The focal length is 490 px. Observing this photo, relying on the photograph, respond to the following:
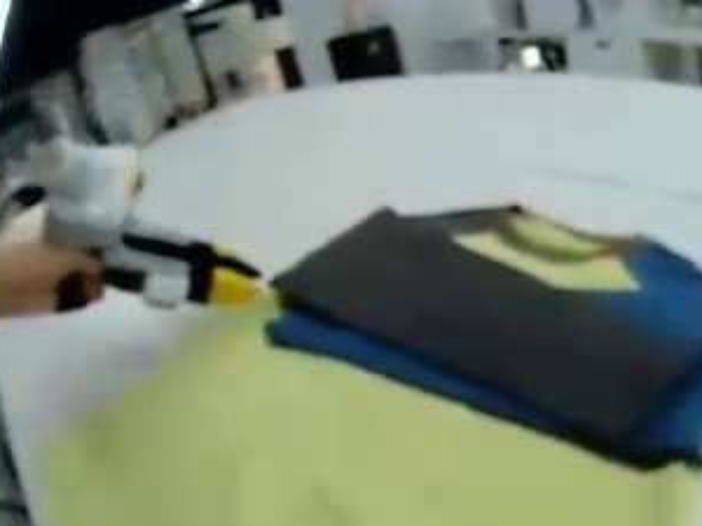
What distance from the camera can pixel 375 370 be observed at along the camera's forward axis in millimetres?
288

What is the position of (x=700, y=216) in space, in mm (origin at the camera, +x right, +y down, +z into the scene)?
(314, -55, 365)

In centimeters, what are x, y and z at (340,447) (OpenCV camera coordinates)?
(-0.6, 9.6, 24.4)

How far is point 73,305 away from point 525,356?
0.323 metres

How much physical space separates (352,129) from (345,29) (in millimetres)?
2559

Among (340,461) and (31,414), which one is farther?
(31,414)

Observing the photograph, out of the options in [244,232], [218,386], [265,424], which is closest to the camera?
[265,424]

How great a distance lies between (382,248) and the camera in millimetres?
398

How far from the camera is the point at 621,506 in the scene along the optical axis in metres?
0.166

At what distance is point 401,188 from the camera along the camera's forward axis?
0.560 m

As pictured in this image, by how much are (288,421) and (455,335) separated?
0.110m

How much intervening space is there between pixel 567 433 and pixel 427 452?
0.070 metres

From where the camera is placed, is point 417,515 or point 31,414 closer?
point 417,515

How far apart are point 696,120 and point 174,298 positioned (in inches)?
29.26

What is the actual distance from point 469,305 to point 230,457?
17.2 centimetres

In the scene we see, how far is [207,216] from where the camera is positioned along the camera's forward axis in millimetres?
665

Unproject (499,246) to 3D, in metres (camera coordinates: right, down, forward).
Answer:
(0.120, -0.015, 0.387)

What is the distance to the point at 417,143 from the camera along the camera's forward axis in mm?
709

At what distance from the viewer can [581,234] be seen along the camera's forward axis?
37.8 centimetres

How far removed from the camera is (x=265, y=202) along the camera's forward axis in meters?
0.640

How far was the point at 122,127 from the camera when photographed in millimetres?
4794

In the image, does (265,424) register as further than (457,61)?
No

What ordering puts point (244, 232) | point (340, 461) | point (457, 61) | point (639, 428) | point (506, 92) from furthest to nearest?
point (457, 61)
point (506, 92)
point (244, 232)
point (340, 461)
point (639, 428)
